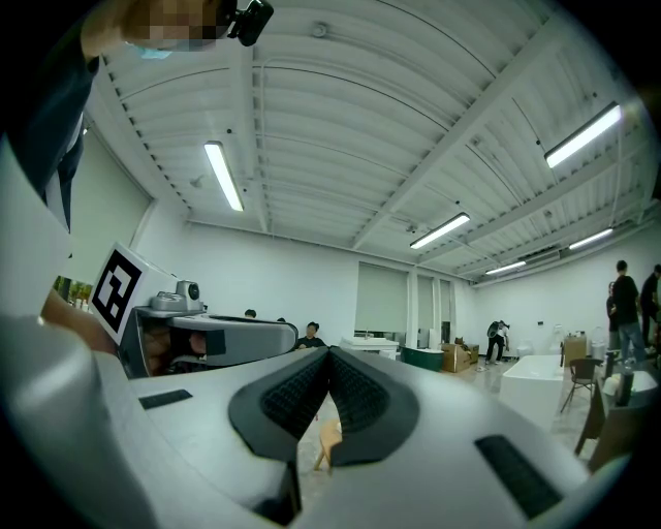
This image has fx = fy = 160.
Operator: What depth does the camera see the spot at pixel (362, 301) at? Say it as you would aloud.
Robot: three hundred forty-one centimetres
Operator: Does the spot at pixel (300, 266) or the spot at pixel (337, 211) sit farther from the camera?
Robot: the spot at pixel (300, 266)
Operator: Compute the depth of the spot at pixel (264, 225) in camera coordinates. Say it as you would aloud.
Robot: two hundred seventy-three centimetres
